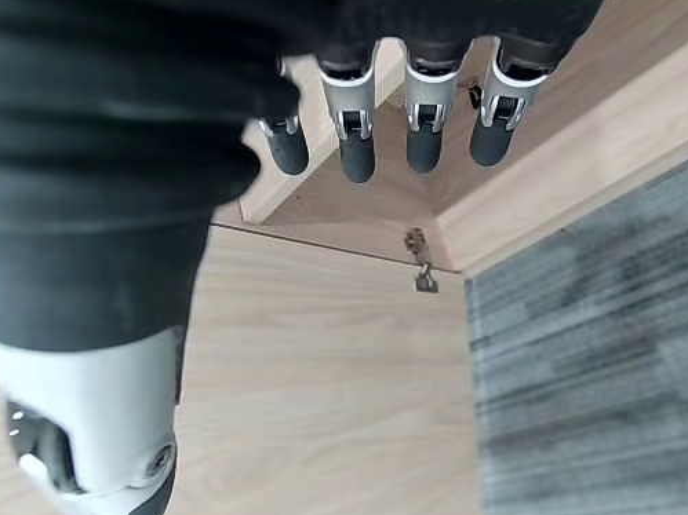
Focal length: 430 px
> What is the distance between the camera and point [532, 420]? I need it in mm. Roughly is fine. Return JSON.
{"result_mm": 661}
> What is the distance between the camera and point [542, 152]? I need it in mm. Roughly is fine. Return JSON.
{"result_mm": 626}
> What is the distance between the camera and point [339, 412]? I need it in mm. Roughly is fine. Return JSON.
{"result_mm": 447}
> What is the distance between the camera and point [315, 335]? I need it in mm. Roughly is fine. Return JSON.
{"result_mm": 441}
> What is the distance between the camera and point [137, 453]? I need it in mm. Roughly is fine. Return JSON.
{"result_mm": 82}
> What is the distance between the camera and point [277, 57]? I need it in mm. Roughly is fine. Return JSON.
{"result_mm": 60}
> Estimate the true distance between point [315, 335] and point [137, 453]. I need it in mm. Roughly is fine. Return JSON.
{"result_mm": 362}
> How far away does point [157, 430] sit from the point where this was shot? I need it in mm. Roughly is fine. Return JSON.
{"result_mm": 85}
